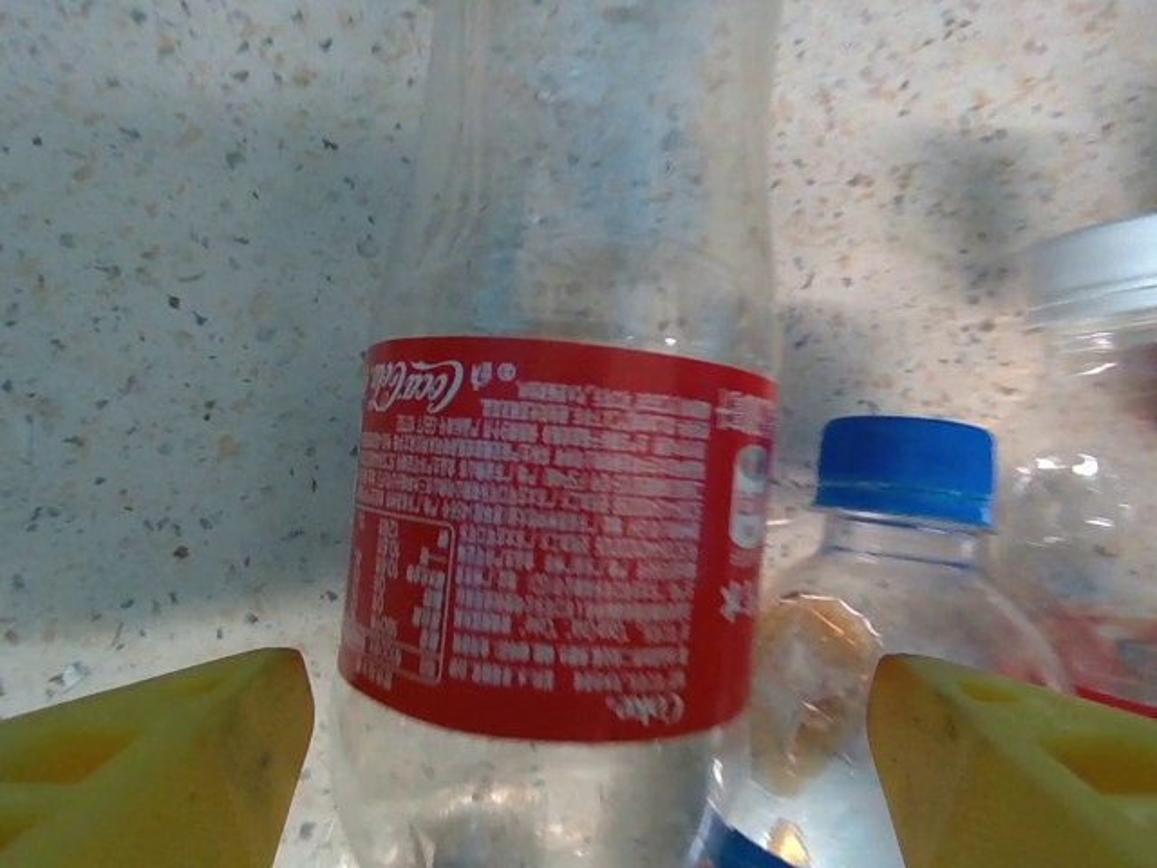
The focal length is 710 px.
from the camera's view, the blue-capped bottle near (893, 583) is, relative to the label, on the right.
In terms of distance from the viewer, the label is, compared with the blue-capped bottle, closer.
